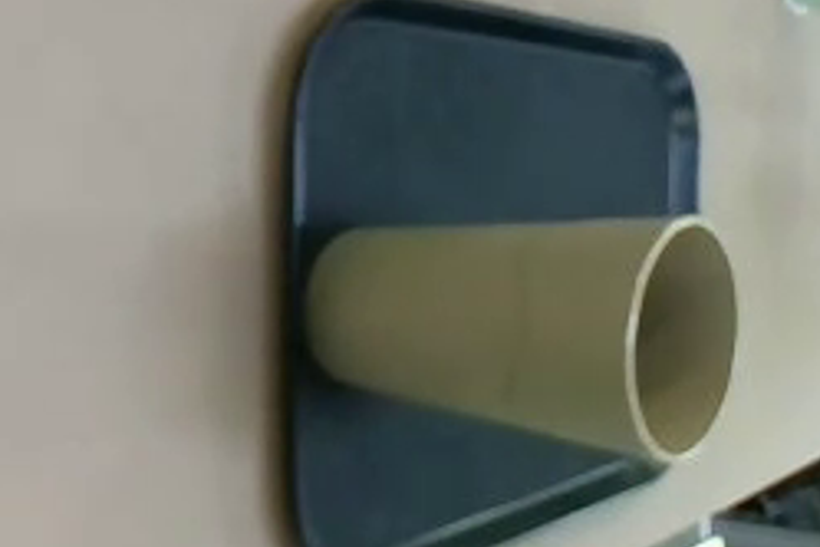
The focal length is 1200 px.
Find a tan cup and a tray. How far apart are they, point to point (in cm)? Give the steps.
Tan cup: pixel (587, 334), depth ≈ 38.7 cm
Tray: pixel (442, 110), depth ≈ 54.4 cm
Difference across the image ≈ 10.8 cm
Depth difference = 54.4 - 38.7 = 15.7 cm
Distance = sqrt(difference across the image^2 + depth difference^2) = sqrt(10.8^2 + 15.7^2) = 19.1 cm
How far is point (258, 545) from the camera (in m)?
0.457
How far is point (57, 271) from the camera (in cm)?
37.6
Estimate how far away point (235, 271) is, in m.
0.443
